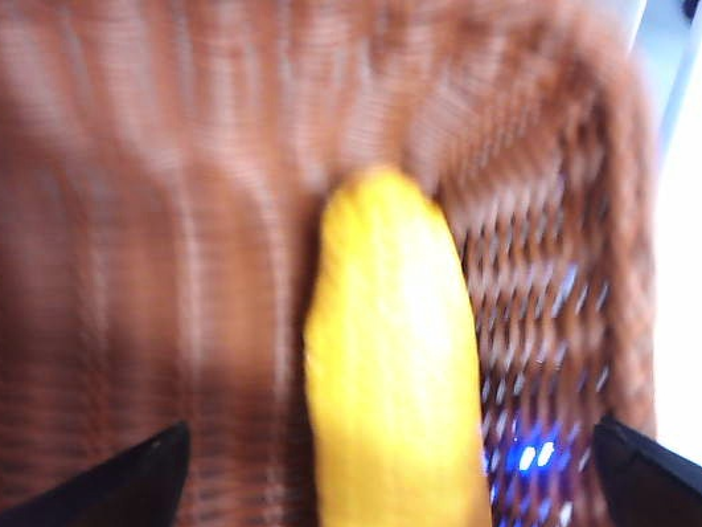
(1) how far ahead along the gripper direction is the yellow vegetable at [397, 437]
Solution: 5.0cm.
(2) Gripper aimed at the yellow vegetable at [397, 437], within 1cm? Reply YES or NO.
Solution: NO.
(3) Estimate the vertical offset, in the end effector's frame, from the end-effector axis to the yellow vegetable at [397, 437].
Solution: Down 3.0cm.
